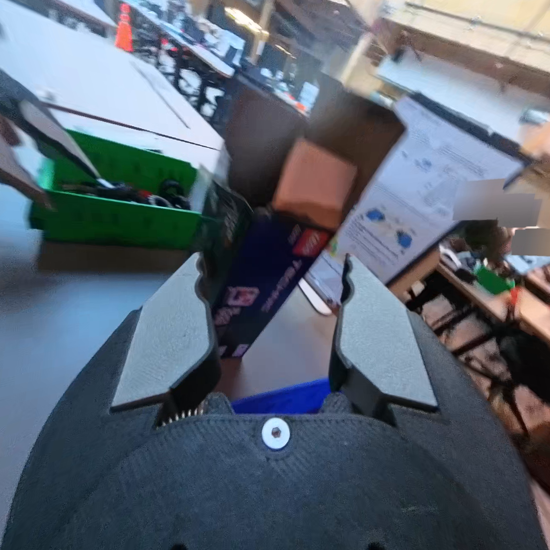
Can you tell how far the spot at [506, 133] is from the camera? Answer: Estimated at 487.6 centimeters.
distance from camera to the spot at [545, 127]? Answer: About 417.7 centimeters from the camera.
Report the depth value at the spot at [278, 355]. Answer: The camera is 41.3 centimeters from the spot at [278, 355].
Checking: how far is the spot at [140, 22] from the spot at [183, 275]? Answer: About 719.8 centimeters.
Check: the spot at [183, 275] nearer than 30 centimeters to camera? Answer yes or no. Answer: Yes
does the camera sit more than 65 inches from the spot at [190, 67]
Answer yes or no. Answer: Yes
